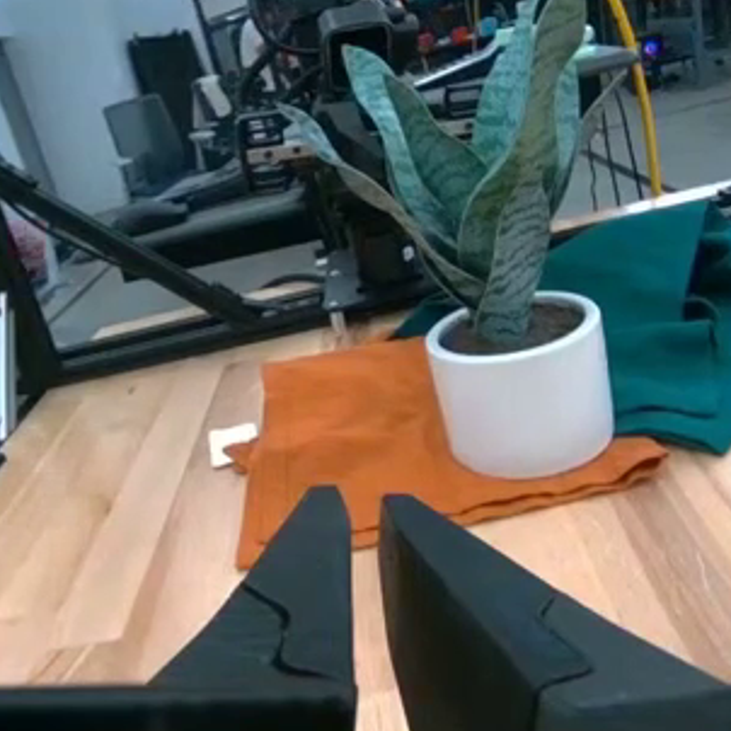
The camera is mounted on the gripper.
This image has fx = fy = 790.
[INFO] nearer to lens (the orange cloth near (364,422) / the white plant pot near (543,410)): the white plant pot
